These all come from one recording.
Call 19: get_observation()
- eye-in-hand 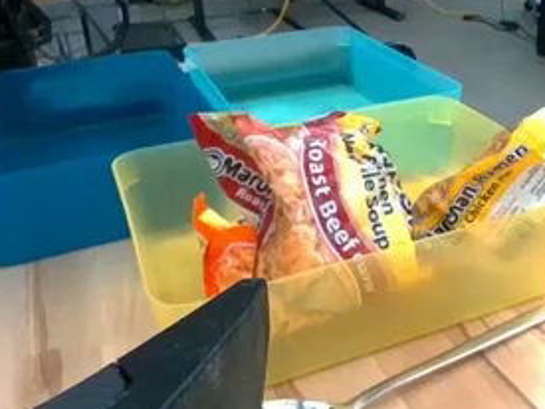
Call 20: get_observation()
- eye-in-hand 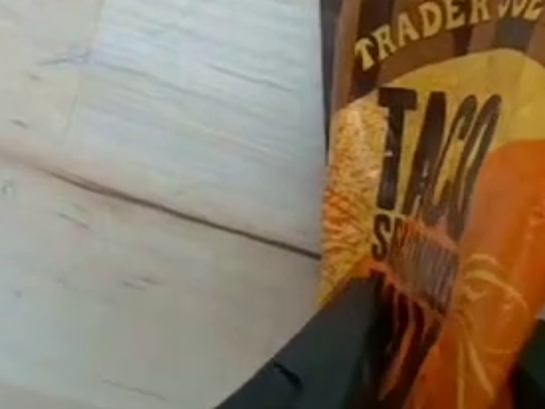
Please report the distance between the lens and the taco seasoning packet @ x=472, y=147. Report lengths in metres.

0.080

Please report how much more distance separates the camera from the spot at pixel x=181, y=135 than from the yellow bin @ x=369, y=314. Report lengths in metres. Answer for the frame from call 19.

0.319

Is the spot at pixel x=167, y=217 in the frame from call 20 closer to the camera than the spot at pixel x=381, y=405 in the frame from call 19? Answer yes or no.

yes

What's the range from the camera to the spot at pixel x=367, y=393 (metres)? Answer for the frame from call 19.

0.310

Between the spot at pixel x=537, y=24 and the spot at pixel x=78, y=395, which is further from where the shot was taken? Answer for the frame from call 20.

spot at pixel x=78, y=395

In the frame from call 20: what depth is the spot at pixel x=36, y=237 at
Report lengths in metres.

0.131

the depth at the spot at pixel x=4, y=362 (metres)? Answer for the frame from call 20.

0.133

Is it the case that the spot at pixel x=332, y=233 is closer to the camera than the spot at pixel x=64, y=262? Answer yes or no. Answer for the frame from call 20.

yes

